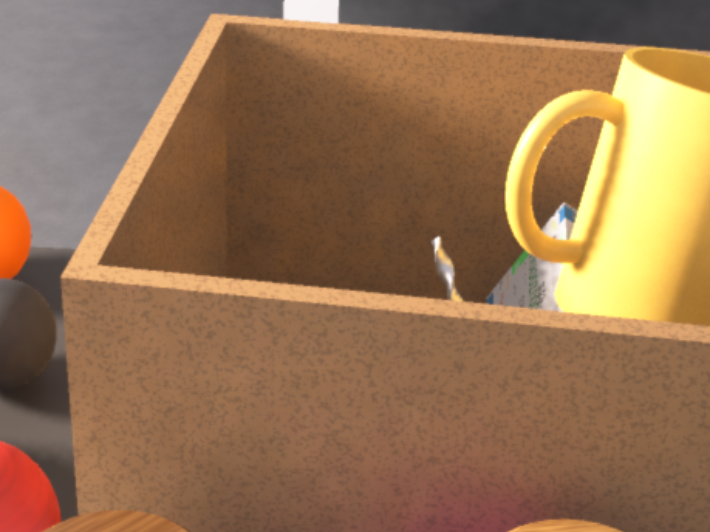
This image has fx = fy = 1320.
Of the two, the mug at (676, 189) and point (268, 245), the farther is point (268, 245).
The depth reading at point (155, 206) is 53.9 cm.
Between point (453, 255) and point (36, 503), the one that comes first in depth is point (36, 503).
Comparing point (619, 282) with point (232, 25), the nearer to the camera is point (619, 282).
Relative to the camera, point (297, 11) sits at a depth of 232.3 cm.
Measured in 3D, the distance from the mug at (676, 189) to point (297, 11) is 188.5 cm.
